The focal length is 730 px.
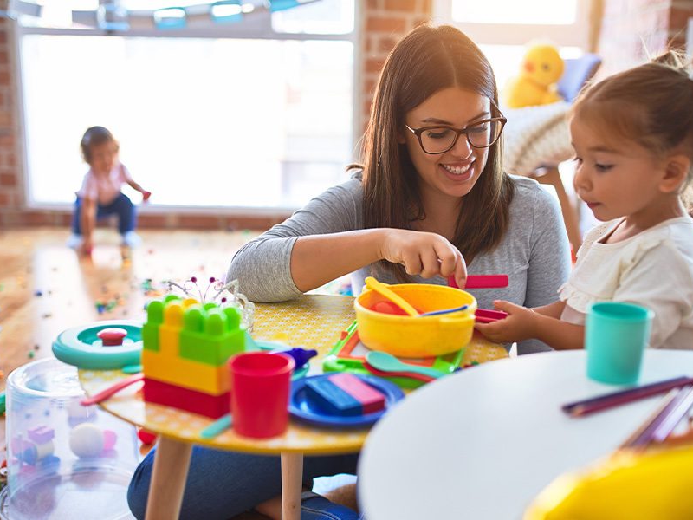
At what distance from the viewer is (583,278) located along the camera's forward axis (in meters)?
0.98

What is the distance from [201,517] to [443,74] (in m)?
0.86

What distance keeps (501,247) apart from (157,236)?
275 cm

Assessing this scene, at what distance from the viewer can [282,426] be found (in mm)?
643

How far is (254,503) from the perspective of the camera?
132 cm

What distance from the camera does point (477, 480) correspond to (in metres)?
0.51

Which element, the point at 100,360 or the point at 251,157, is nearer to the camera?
the point at 100,360

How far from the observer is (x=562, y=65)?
2.84 meters

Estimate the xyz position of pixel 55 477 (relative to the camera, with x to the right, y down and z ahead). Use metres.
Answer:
(-0.57, 0.43, 1.45)

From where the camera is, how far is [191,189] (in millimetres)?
3969

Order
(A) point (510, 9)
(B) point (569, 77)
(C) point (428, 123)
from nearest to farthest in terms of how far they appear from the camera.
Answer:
1. (C) point (428, 123)
2. (B) point (569, 77)
3. (A) point (510, 9)

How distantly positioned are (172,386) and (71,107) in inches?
141

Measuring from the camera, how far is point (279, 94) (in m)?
3.84

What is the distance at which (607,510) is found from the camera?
0.40m

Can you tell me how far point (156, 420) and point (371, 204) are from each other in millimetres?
684

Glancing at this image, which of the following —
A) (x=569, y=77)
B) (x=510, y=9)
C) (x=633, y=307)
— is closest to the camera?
(x=633, y=307)

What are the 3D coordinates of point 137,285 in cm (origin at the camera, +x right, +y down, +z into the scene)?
(-81, 10, 282)

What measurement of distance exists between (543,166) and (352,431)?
220cm

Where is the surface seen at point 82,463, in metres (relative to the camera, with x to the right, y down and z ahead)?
(-0.53, 0.41, 1.48)

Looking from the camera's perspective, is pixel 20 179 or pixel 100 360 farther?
pixel 20 179

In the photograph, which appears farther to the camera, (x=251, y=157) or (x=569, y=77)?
(x=251, y=157)

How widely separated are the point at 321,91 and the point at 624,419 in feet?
11.0

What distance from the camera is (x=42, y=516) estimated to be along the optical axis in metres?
1.35
